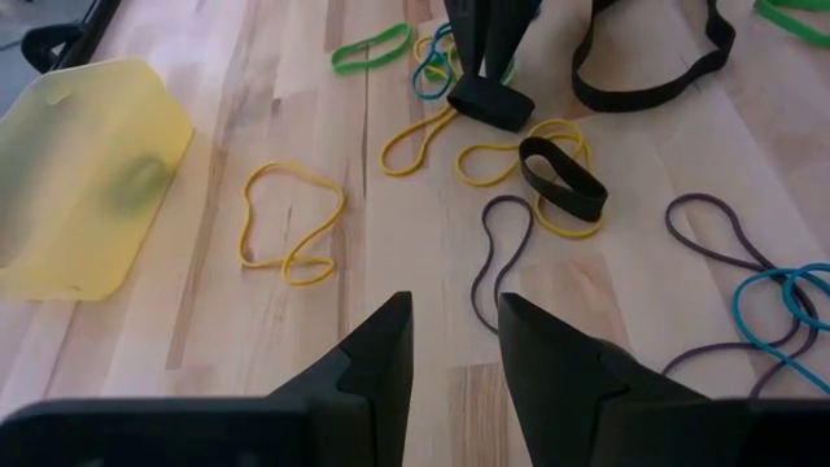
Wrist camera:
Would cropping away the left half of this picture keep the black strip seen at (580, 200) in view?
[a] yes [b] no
[a]
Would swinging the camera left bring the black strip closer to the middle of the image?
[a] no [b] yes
[a]
